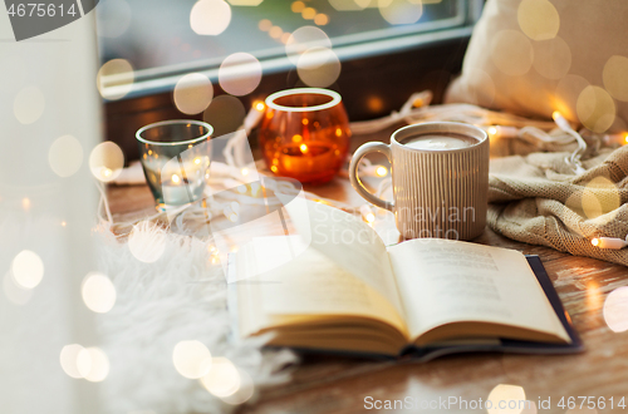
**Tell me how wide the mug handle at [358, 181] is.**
about 39 mm

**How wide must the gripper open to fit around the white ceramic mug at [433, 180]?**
about 121 mm

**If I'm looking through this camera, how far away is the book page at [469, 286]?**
about 617 mm

